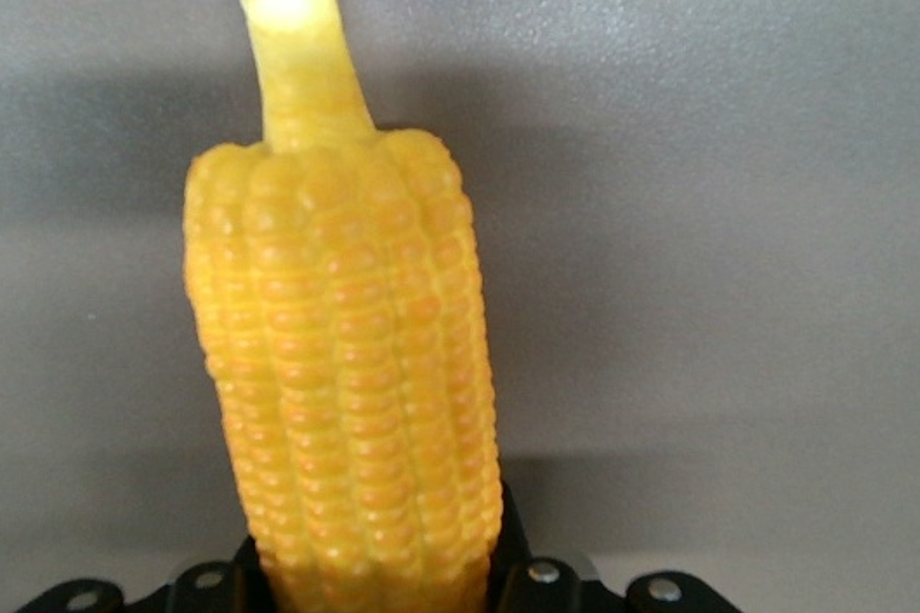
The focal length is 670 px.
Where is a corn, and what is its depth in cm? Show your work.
Location: (334, 282)
Edge pixels: (197, 320), (480, 289)
Size in the image = sqrt((480 - 197)^2 + (320 - 289)^2) = 285 px
Actual size: about 4.6 cm
Depth = focal length * actual size / size in the image = 670 * 4.6 / 285 = 10.8 cm
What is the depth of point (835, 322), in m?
0.137
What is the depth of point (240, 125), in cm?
13.2
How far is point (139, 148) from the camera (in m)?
0.132
